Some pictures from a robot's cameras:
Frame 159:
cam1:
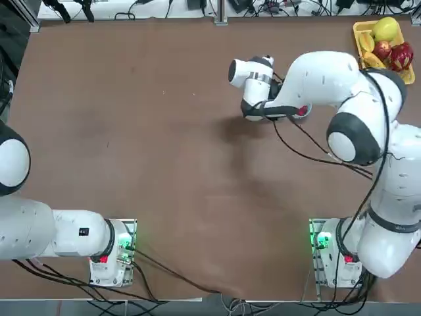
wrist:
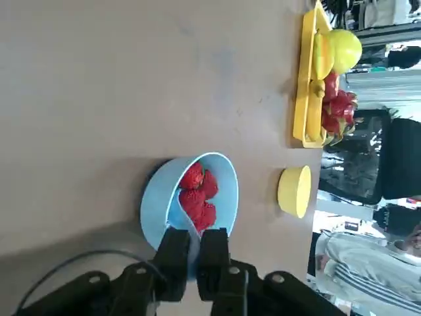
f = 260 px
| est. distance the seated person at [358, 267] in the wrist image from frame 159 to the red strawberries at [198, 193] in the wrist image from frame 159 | 1.36m |
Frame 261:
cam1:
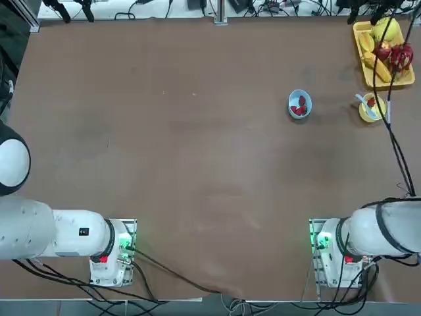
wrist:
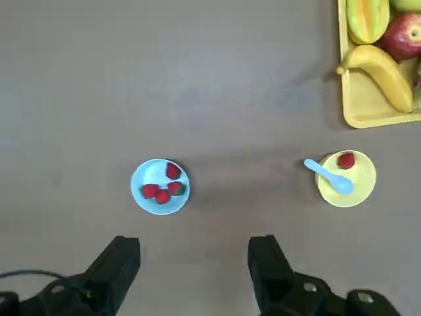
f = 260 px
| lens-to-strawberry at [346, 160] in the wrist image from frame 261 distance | 0.52m |
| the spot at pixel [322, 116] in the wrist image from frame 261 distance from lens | 0.54m |
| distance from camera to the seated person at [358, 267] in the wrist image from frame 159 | 1.27m |
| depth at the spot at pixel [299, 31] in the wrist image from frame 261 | 0.51m |
